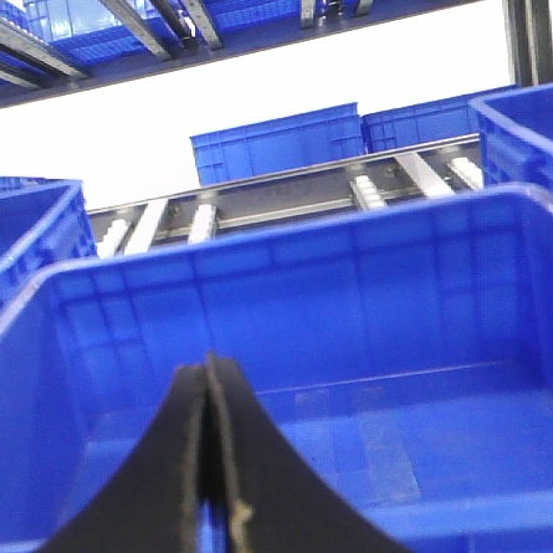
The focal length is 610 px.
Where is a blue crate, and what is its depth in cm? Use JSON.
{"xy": [324, 136], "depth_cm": 143.1}
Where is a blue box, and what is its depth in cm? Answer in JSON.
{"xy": [4, 236], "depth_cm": 88.8}
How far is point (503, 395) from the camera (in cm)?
49.3
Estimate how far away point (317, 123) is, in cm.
142.5
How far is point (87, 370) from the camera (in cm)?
57.2
